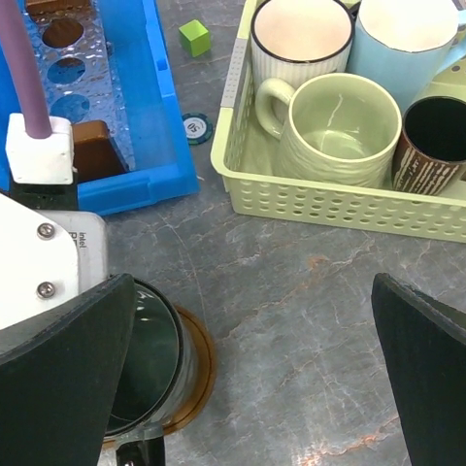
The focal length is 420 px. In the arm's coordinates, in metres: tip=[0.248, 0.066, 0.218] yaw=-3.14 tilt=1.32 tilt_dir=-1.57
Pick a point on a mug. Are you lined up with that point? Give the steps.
Mug: at (149, 359)
Going straight down, the gripper lands at: (258, 363)
Offset right in the image: about -0.082 m
Offset up in the image: about -0.002 m
Image right, in the arm's axes = (cos(yaw), sin(yaw)) = (cos(-3.14), sin(-3.14)) = (-1.000, -0.002)
Image up, in the arm's axes = (-sin(yaw), cos(yaw)) = (0.002, -1.000)
Move = offset right * image right + offset up * image up = -0.082 * (-1.000, -0.002) + (-0.002) * (0.002, -1.000) = (0.082, 0.002) m
Goal = tip + move = (0.248, 0.066) + (0.082, 0.002) = (0.330, 0.068) m
Distance to move = sqrt(0.082^2 + 0.002^2) = 0.082 m
Lined up (within 0.02 m)? 0.082 >= 0.02, so no
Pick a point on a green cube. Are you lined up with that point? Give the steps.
Green cube: at (194, 37)
Going straight down, the gripper lands at: (258, 363)
Offset right in the image: about -0.068 m
Offset up in the image: about 0.337 m
Image right, in the arm's axes = (cos(yaw), sin(yaw)) = (cos(-3.14), sin(-3.14)) = (-1.000, -0.002)
Image up, in the arm's axes = (-sin(yaw), cos(yaw)) = (0.002, -1.000)
Move = offset right * image right + offset up * image up = -0.068 * (-1.000, -0.002) + 0.337 * (0.002, -1.000) = (0.069, -0.337) m
Goal = tip + move = (0.248, 0.066) + (0.069, -0.337) = (0.317, -0.271) m
Distance to move = sqrt(0.069^2 + (-0.337)^2) = 0.344 m
Lined up (within 0.02 m)? 0.344 >= 0.02, so no
